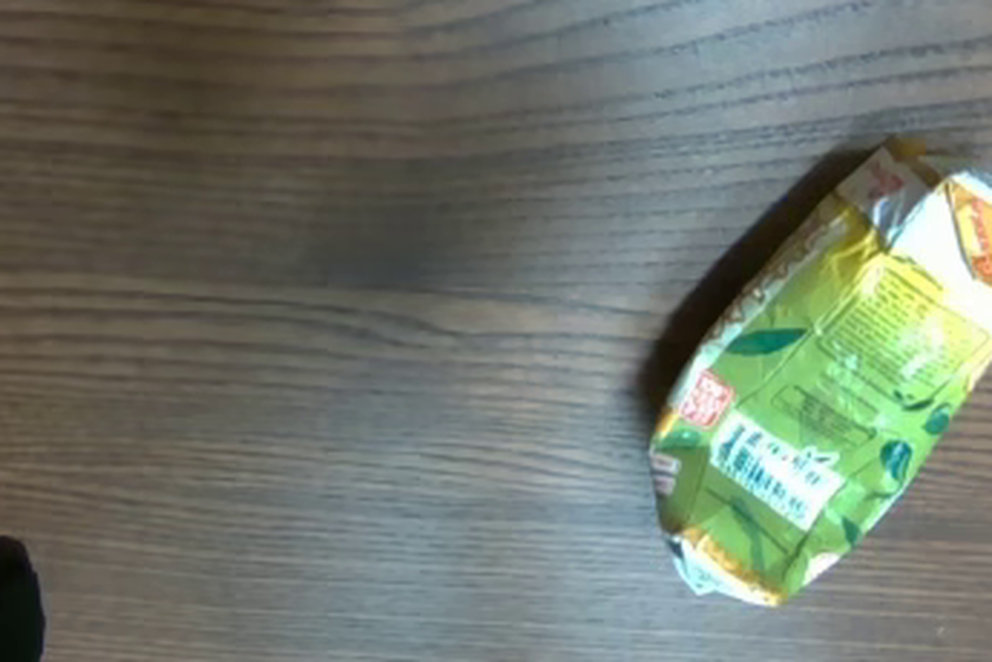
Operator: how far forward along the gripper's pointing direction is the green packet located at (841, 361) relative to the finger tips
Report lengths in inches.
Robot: approximately 5.4 inches
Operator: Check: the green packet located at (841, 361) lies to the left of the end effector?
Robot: no
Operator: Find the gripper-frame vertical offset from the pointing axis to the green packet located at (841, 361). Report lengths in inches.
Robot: down by 2.3 inches
